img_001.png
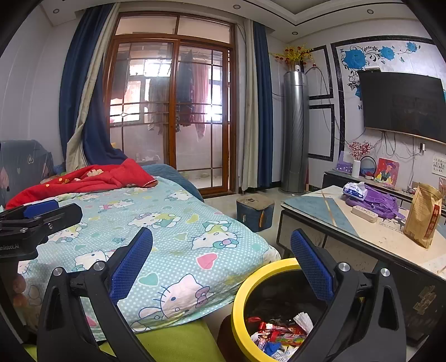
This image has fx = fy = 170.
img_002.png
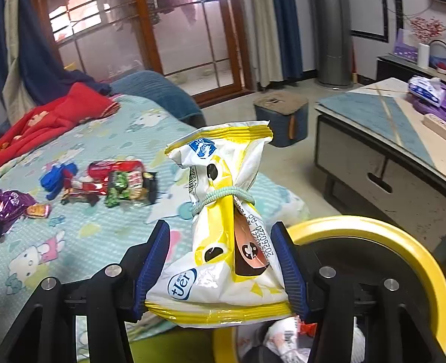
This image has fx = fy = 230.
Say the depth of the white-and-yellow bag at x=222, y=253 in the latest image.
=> 0.3 feet
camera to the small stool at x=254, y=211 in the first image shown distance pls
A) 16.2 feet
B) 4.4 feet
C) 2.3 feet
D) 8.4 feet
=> B) 4.4 feet
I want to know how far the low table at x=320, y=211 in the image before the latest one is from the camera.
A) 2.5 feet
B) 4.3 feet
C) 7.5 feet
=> A) 2.5 feet
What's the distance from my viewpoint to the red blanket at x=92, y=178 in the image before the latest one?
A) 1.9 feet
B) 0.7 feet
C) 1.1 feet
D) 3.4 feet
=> A) 1.9 feet
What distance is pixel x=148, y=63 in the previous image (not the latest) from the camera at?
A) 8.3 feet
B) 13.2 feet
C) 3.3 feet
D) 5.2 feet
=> D) 5.2 feet
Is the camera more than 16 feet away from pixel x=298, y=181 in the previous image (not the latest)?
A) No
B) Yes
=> A) No
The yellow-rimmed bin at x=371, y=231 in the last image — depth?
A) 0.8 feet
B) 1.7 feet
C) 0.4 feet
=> A) 0.8 feet
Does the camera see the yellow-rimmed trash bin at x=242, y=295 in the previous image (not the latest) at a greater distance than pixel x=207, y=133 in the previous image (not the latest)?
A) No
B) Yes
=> A) No
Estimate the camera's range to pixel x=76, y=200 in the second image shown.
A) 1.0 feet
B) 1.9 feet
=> A) 1.0 feet
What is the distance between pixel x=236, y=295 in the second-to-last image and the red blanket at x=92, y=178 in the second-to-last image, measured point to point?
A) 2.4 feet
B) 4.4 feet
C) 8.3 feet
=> A) 2.4 feet
